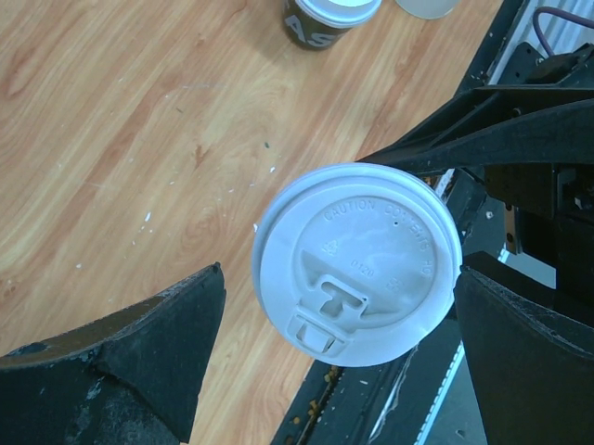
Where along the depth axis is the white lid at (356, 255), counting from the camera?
161 millimeters

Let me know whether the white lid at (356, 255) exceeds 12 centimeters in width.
No

